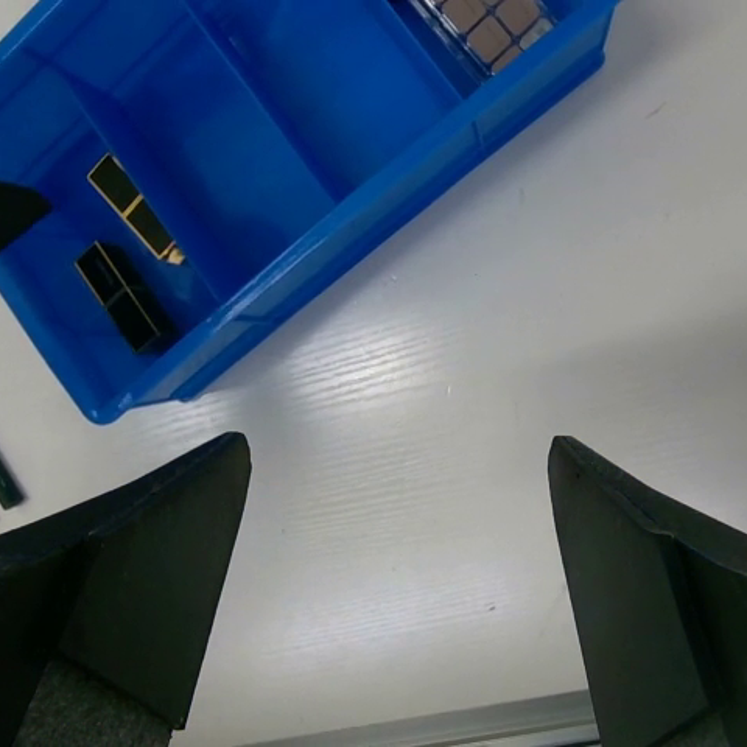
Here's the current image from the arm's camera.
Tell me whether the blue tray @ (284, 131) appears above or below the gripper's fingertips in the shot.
above

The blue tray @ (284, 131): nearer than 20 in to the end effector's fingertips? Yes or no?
yes

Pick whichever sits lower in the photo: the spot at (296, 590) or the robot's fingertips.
the spot at (296, 590)

